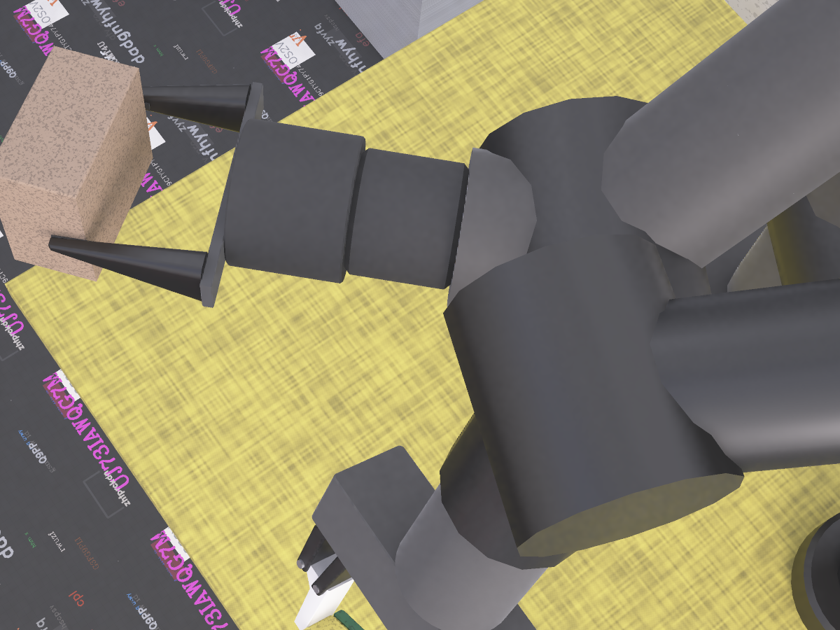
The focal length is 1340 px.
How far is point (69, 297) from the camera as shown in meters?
1.018

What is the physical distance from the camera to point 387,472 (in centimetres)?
61.0

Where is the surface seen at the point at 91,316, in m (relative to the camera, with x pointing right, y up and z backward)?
(-0.249, -0.001, -1.013)

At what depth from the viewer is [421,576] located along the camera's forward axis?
0.554 m

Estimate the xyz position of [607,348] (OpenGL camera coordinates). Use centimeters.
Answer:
(6.3, -1.1, -45.1)

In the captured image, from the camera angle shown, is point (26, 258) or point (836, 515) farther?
point (836, 515)

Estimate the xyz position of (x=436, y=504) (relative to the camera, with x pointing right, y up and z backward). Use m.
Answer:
(0.007, -0.076, -0.540)

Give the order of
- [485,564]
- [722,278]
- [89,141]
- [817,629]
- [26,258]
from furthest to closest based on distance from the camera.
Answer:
[722,278], [817,629], [26,258], [89,141], [485,564]

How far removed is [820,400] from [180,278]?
338 mm

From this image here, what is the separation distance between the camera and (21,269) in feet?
6.590

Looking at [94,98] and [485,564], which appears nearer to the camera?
[485,564]

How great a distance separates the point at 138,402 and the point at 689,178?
0.509 m

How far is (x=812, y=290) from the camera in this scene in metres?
0.459

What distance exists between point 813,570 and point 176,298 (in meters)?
0.508

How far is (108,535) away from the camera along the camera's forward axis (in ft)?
6.124

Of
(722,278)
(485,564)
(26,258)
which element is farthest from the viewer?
(722,278)

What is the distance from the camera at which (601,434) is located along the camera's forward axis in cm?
44.0

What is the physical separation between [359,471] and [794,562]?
1.595 feet

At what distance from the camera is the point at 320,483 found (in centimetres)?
97.7

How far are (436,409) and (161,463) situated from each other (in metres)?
0.206

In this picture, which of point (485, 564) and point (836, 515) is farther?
point (836, 515)

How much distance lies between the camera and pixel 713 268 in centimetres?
102.8

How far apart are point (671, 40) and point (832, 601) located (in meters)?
0.490
